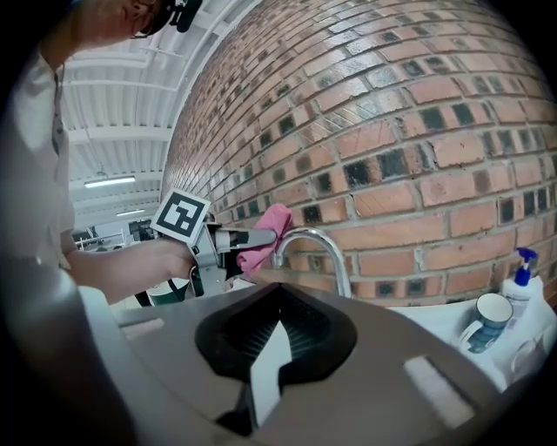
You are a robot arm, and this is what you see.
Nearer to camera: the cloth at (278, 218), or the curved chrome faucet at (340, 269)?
curved chrome faucet
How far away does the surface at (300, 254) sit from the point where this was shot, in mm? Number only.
340
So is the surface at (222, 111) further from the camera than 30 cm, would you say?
Yes
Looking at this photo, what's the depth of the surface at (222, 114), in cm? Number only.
47.5
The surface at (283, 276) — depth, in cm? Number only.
39.5
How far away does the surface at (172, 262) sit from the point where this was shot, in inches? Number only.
5.7
